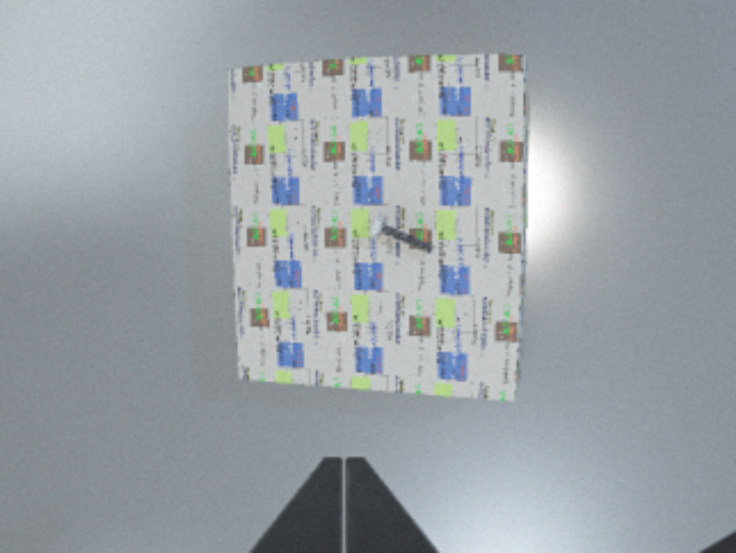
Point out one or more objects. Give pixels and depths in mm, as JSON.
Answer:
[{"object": "bolt", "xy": [396, 234], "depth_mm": 387}, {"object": "box", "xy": [332, 195], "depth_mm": 403}]

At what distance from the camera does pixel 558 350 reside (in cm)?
44.2

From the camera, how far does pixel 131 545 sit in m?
0.56

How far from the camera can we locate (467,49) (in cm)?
42.9

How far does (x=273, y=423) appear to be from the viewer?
50.6 centimetres

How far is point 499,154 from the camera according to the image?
1.228 ft

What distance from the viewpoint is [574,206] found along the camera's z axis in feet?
1.40

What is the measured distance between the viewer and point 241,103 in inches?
16.12
